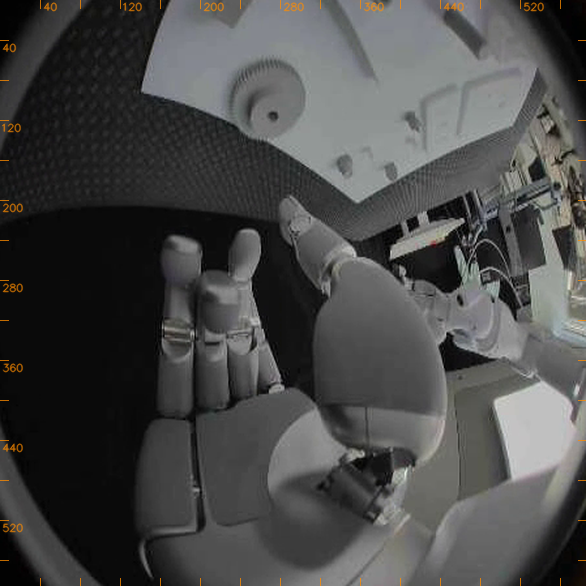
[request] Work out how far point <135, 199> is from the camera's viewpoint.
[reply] 14.2 centimetres
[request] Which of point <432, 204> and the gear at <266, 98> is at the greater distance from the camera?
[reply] point <432, 204>
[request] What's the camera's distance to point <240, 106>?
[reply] 10.2 centimetres
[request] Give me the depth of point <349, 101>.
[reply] 12.5 centimetres
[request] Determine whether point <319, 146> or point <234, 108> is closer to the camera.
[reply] point <234, 108>
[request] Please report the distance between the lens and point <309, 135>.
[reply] 16.1 centimetres
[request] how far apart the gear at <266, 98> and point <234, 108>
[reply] 2.8 centimetres
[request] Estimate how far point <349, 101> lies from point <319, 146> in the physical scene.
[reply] 6.0 centimetres
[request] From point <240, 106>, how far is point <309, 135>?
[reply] 8.6 centimetres
